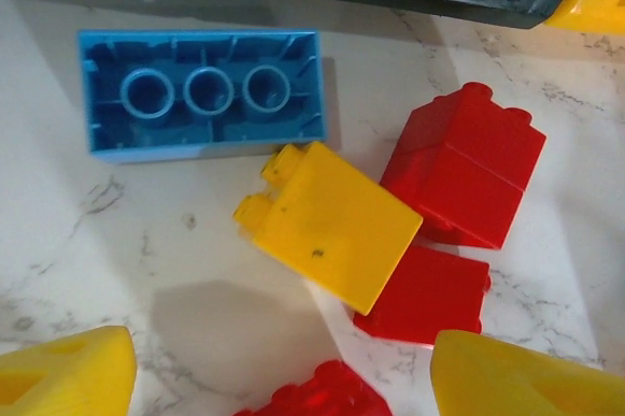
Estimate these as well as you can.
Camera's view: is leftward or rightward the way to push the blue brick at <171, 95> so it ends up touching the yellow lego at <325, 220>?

Rightward.

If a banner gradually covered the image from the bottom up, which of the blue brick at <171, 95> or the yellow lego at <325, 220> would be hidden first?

The yellow lego.

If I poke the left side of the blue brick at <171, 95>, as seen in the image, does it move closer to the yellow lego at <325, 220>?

Yes.

